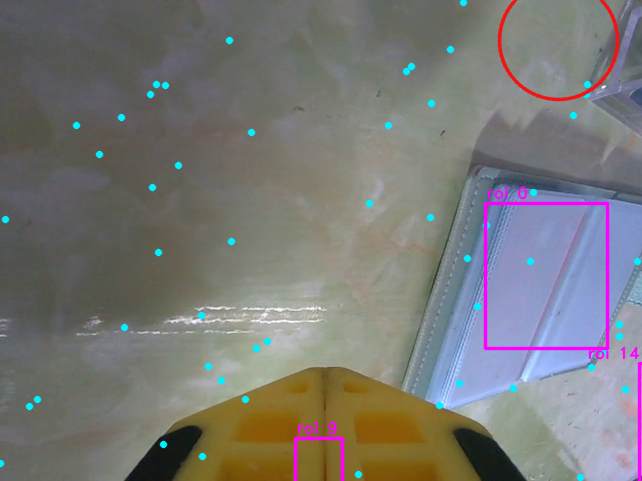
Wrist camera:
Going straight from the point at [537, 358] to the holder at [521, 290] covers 5.3 cm.
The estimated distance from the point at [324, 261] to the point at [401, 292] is 3.7 cm.
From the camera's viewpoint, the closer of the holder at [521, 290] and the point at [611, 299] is the holder at [521, 290].
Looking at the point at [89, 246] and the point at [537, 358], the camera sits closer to the point at [89, 246].
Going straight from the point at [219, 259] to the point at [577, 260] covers 16.1 cm.
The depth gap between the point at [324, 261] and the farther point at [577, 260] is 5.6 cm.
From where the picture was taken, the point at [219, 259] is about 10.4 cm away.
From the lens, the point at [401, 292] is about 14.2 cm away.
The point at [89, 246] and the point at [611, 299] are 24.5 cm apart.
